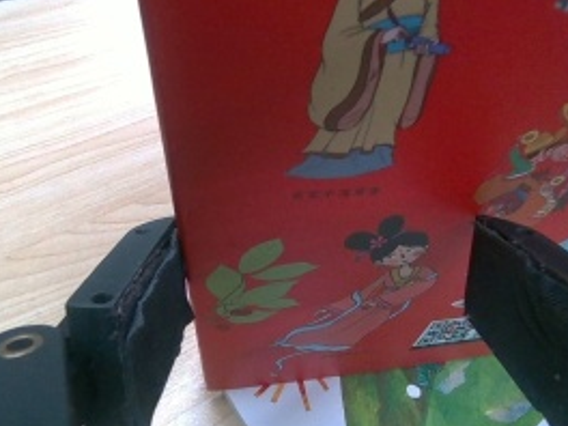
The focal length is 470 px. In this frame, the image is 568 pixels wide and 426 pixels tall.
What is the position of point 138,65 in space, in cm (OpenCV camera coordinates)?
(-9.7, -9.9, 31.1)

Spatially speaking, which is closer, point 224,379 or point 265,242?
point 265,242

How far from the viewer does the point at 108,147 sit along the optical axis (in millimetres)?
258

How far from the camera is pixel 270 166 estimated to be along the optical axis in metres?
0.080

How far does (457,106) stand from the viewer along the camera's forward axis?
7.8cm

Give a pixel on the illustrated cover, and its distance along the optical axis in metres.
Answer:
(422, 125), 0.079 metres

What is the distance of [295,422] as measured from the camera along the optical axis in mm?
164

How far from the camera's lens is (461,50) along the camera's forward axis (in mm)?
70

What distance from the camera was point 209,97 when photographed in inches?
2.71

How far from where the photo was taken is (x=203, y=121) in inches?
2.82

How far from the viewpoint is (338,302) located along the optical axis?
124 mm

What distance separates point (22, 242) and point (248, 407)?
0.131 metres

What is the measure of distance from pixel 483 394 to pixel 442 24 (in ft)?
0.510

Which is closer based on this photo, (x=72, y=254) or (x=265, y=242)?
(x=265, y=242)

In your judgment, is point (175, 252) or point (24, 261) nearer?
point (175, 252)

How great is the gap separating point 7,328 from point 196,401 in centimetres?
8.3

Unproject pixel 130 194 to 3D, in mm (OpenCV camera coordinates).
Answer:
(-79, -9, 237)

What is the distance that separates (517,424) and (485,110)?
0.467 feet
